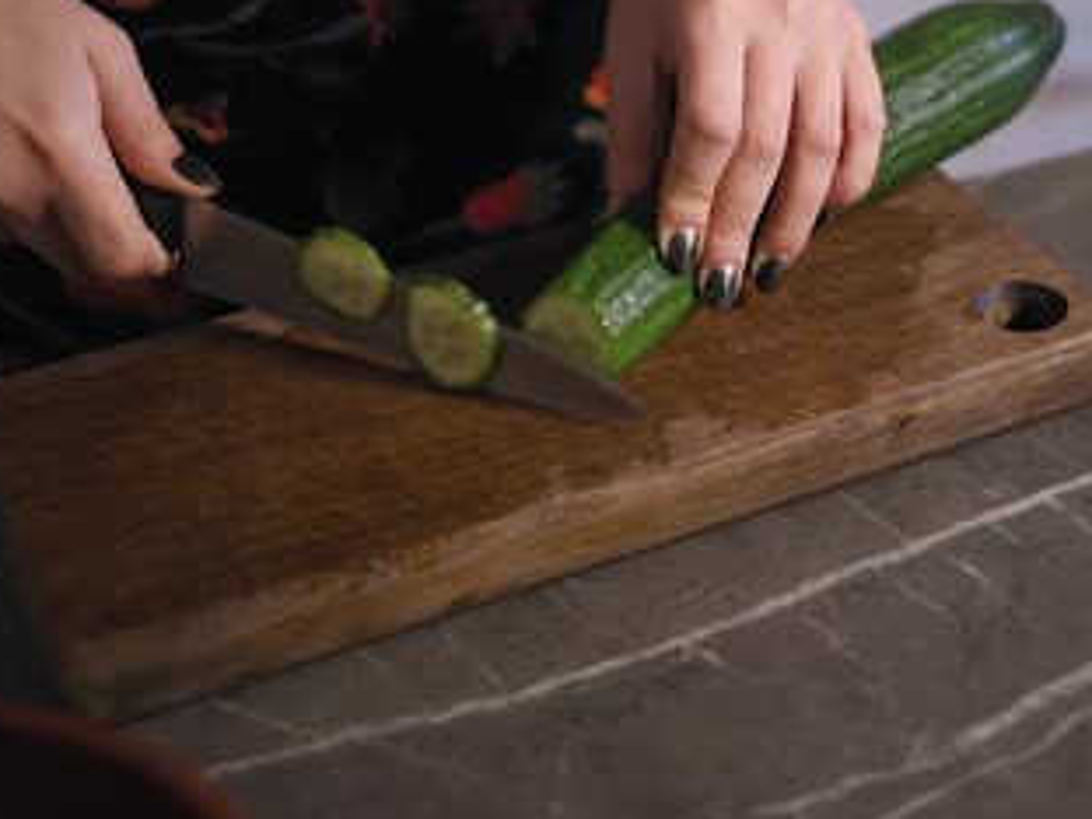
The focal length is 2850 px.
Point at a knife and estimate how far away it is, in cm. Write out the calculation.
Position in the image: (383, 337)
Endpoints: (134, 197), (635, 414)
Span in the image = √((635 − 134)² + (414 − 197)²) = 546 px
Real span ≈ 16.1 cm
Depth = focal length × real span / span in the image = 2850 × 16.1 / 546 = 84.0 cm
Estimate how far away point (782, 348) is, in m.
0.868
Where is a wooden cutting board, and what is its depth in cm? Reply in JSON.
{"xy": [484, 491], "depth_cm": 80.7}
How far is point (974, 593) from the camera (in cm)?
80.0
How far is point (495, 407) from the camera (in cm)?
83.6
